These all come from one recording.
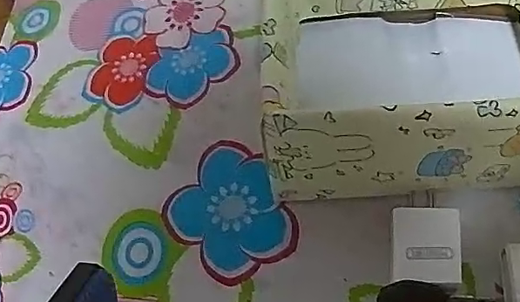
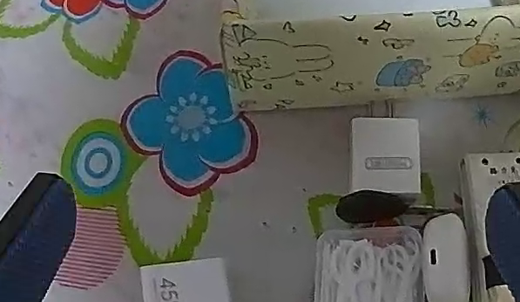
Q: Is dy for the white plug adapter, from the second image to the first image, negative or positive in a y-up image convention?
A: negative
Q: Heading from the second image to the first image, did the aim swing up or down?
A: up
